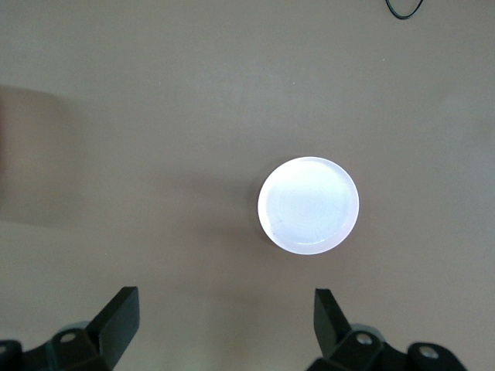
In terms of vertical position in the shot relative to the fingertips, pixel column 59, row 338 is further down.
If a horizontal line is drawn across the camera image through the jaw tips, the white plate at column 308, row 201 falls above it.
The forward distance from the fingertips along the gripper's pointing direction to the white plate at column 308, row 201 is 399 mm.
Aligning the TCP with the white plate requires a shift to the right.
